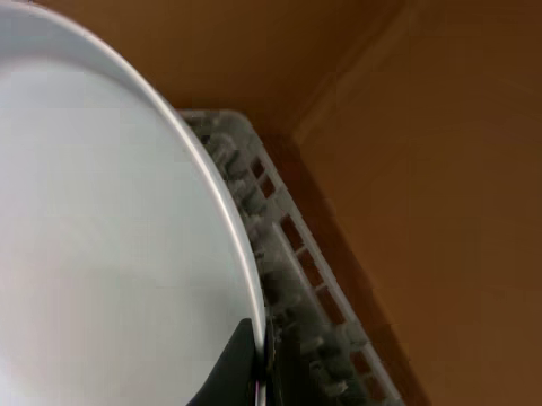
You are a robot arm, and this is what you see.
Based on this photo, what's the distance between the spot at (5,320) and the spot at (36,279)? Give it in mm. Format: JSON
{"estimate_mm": 26}
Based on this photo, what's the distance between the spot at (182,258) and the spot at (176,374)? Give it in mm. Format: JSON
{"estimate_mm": 38}
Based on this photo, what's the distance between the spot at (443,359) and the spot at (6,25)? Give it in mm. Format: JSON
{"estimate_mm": 592}
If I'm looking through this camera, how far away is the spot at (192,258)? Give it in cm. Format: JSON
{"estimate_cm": 10.2}
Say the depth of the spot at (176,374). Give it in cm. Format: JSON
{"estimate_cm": 11.1}
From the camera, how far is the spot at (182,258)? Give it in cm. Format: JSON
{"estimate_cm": 10.3}
